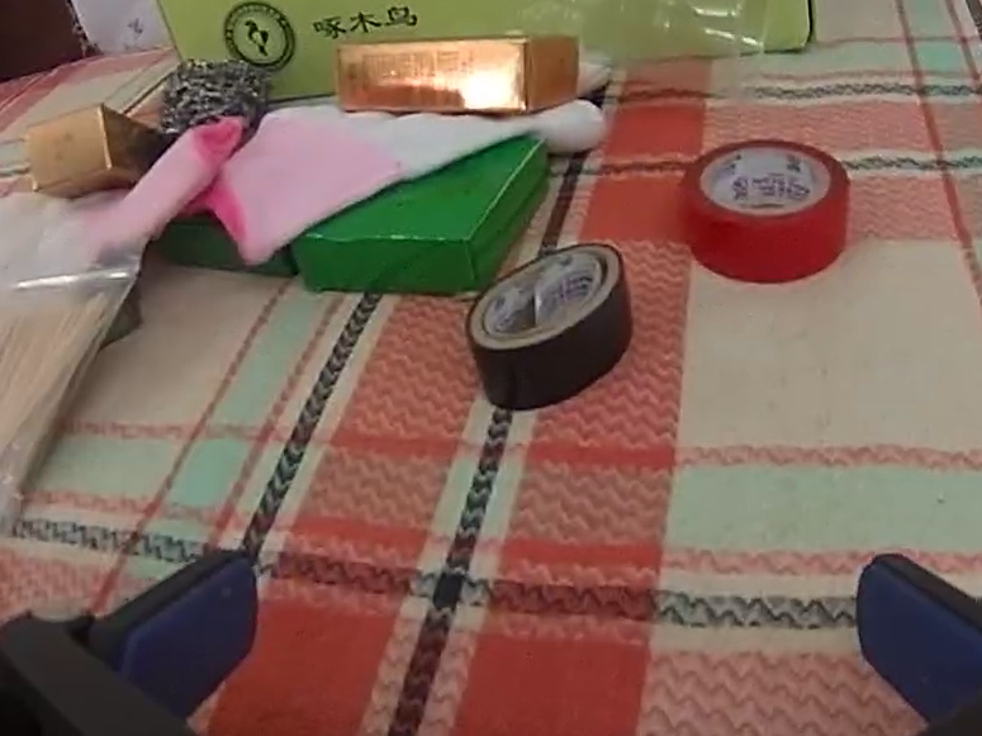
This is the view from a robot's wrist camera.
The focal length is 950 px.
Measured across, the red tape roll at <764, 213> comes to 0.04m.
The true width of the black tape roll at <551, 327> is 0.04m.
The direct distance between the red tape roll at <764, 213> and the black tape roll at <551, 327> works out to 0.07m.
